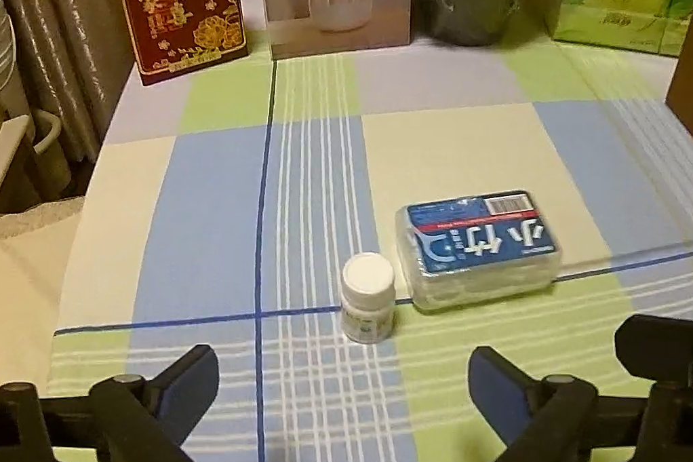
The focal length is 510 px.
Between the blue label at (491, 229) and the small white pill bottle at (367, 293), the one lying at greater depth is the blue label.
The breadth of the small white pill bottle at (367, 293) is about 2.5 cm.
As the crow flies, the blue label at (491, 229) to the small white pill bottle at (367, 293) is 8.4 cm.
